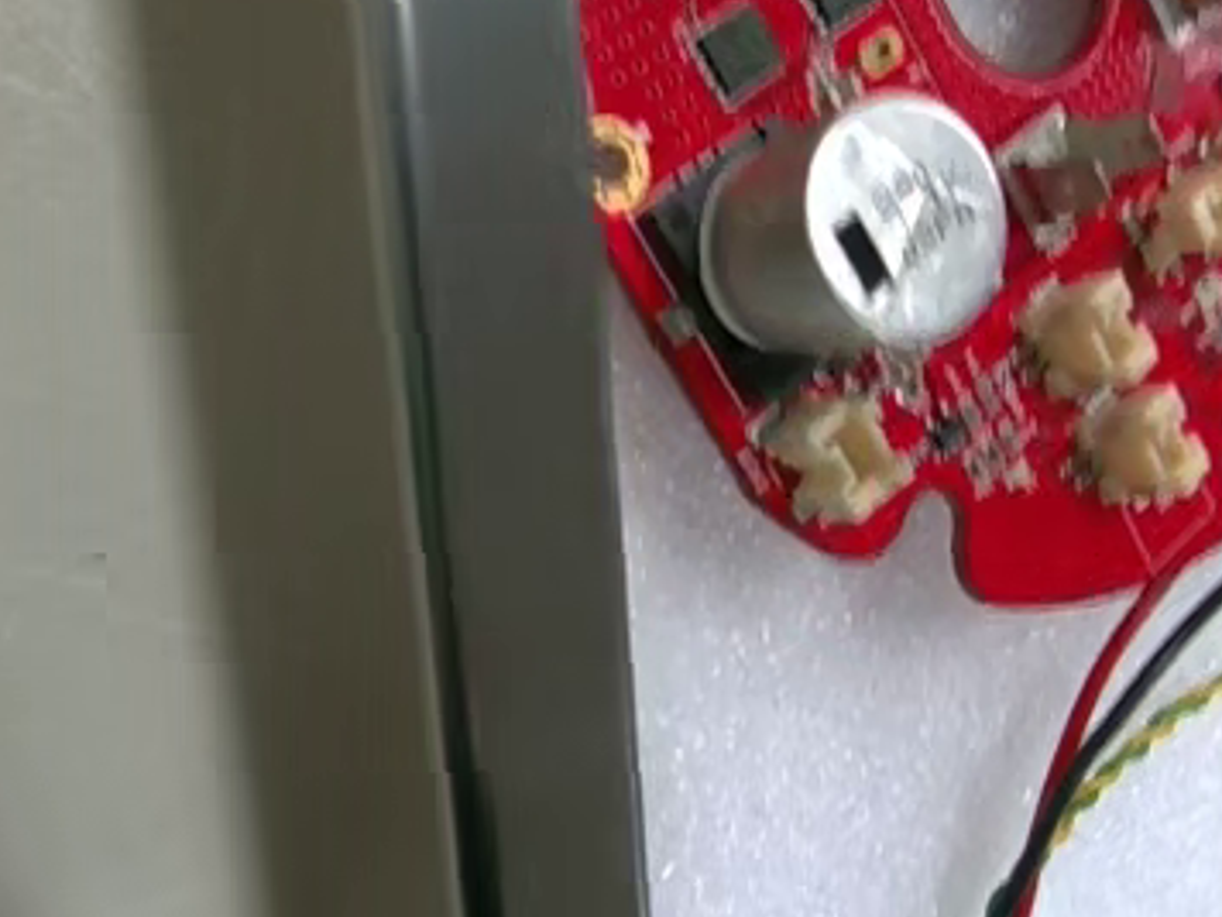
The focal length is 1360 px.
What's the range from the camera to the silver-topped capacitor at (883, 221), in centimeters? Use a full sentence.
The silver-topped capacitor at (883, 221) appears at a camera distance of 8.4 centimeters.

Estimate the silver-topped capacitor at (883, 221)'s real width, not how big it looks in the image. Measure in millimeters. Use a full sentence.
The width across the silver-topped capacitor at (883, 221) works out to 20 millimeters.

